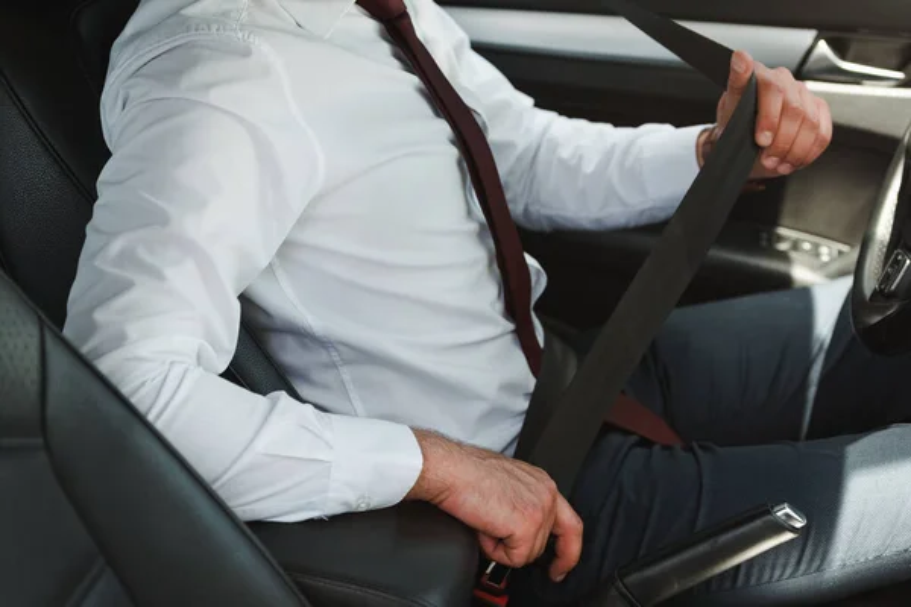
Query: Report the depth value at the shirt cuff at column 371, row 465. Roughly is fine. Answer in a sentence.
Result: From where the picture was taken, the shirt cuff at column 371, row 465 is about 1.4 m away.
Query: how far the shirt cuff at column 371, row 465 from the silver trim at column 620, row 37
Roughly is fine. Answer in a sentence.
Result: The distance of the shirt cuff at column 371, row 465 from the silver trim at column 620, row 37 is about 0.8 m.
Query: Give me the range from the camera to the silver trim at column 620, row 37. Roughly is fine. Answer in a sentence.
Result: The z-distance from the camera to the silver trim at column 620, row 37 is 2.0 m.
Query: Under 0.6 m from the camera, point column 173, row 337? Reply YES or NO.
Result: NO
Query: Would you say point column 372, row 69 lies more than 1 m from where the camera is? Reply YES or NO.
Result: YES
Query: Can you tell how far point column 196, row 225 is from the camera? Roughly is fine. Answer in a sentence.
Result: The range from the camera to point column 196, row 225 is 1.4 m.
